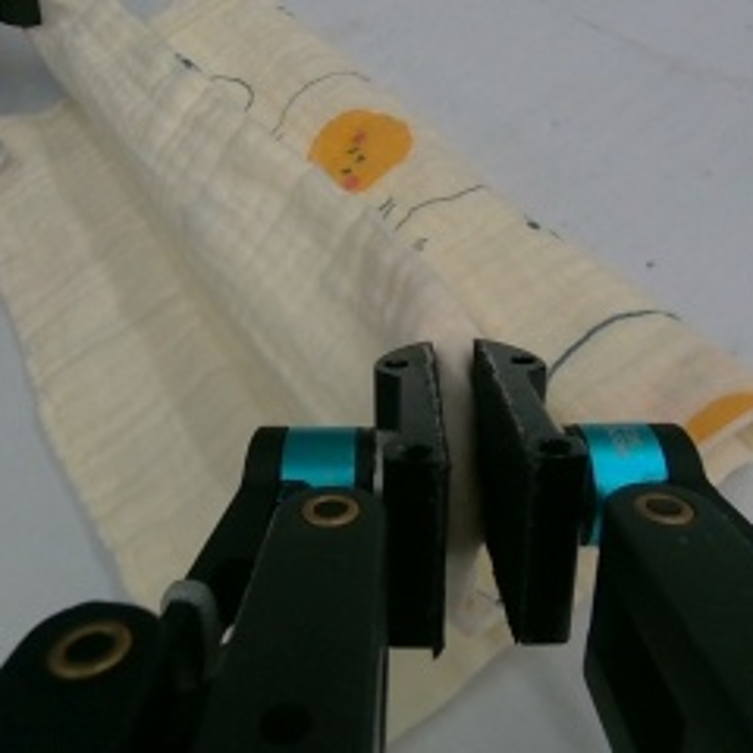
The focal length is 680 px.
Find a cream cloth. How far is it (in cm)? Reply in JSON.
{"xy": [243, 233], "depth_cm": 18.7}
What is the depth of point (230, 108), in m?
0.21
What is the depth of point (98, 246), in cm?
23.5
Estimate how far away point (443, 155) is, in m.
0.19
